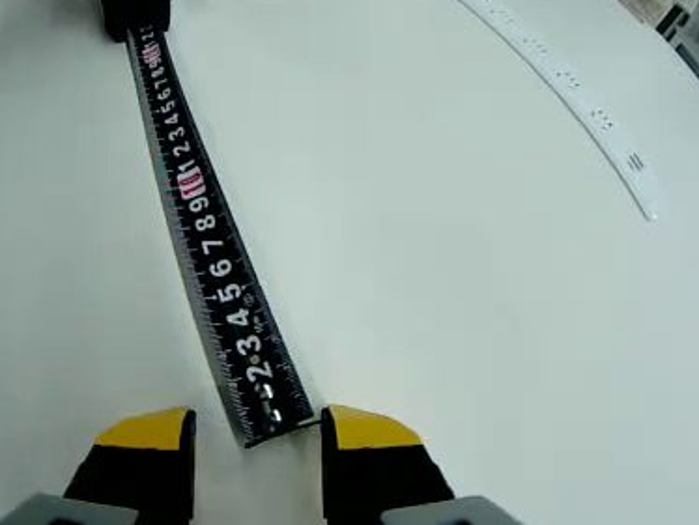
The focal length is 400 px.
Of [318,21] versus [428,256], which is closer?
[428,256]

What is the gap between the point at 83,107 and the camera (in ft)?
0.541

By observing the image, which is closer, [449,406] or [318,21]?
[449,406]

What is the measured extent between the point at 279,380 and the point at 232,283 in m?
0.038

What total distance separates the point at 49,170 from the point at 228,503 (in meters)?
0.169

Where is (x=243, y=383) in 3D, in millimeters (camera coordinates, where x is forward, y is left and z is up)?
(122, 33, -40)

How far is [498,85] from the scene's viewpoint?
0.797ft

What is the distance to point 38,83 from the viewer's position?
0.165 meters

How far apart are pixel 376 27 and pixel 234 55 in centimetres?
10.6

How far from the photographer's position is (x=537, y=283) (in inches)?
7.18

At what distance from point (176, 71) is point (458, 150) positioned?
0.163m

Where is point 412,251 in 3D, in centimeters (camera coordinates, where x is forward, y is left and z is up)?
(17.3, -2.8, 0.5)

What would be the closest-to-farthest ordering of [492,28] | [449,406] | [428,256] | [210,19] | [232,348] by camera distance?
[232,348]
[449,406]
[428,256]
[210,19]
[492,28]

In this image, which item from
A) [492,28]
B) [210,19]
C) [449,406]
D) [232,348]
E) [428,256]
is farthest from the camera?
[492,28]

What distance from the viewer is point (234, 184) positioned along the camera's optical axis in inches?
6.55

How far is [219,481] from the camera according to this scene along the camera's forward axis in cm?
11.9

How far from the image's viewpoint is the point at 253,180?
0.555ft

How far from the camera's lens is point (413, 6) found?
0.267 metres

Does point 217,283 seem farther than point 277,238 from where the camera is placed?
No

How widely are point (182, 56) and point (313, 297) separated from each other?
0.528 ft

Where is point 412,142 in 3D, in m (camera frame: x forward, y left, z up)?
(0.199, -0.034, 0.061)

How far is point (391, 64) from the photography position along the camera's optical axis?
0.225m
